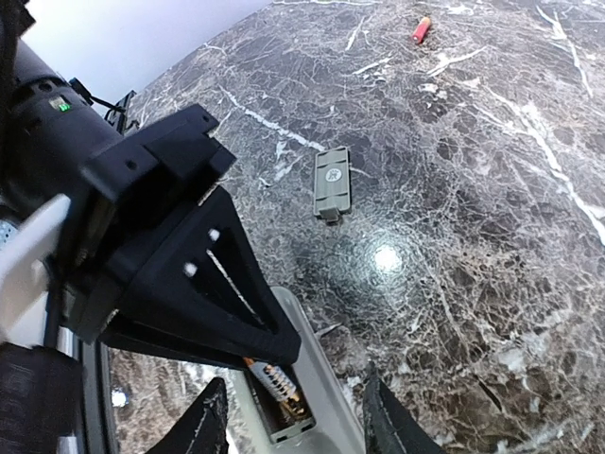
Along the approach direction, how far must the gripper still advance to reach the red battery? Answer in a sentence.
Along the tool axis, the red battery sits beyond the tool tip by 26.0 cm.
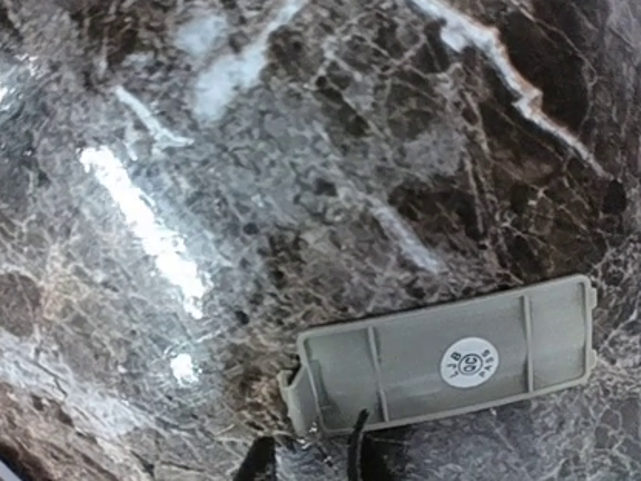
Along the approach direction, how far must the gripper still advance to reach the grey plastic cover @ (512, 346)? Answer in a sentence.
Along the tool axis, the grey plastic cover @ (512, 346) sits beyond the tool tip by 0.7 cm.
